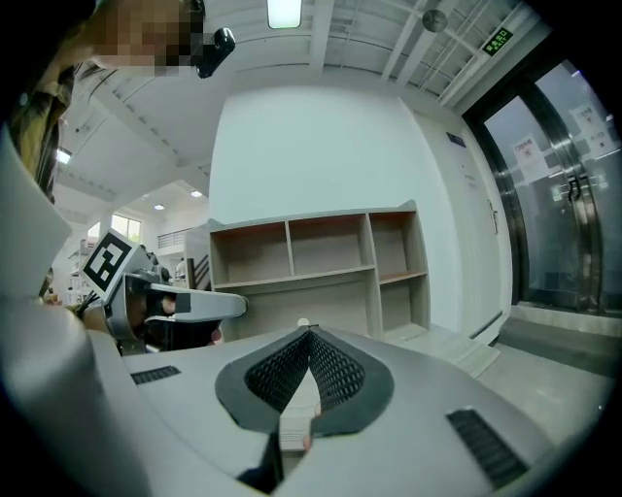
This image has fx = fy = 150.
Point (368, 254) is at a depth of 56.7 cm.
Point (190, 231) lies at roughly 360.5 cm from the camera.
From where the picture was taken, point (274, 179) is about 66.2 cm away.
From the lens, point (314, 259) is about 64.8 cm away.
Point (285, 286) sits 62.0 cm from the camera.
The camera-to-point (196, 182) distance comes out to 205.8 cm.
